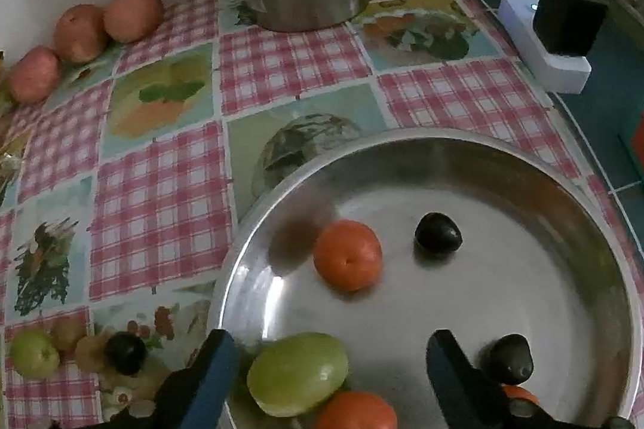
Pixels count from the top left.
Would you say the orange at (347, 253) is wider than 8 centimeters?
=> No
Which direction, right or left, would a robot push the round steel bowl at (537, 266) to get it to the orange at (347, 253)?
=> Left
